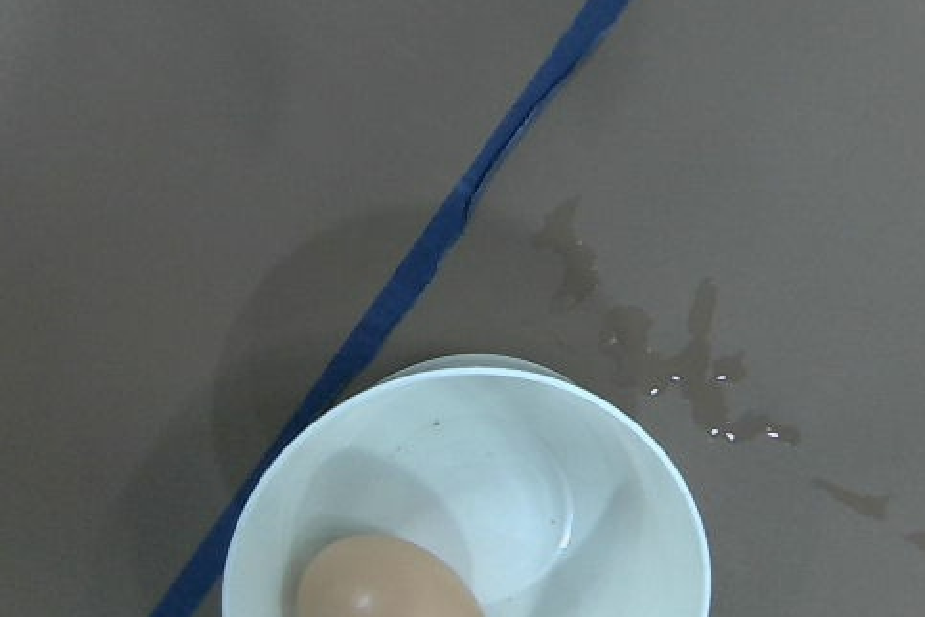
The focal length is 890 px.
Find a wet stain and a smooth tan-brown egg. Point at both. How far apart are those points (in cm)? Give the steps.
Wet stain: pixel (556, 234), depth ~ 26.0 cm
Smooth tan-brown egg: pixel (372, 583), depth ~ 24.0 cm
Difference in the image plane ~ 10.5 cm
Depth difference = 26.0 - 24.0 = 2.0 cm
Straight-line distance = sqrt(difference in the image plane**2 + depth difference**2) = sqrt(10.5**2 + 2.0**2) = 10.7 cm
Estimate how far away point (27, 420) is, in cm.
25.1
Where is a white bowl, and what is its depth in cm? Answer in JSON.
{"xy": [479, 458], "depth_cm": 26.4}
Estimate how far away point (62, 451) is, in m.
0.253
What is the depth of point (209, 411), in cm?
25.6
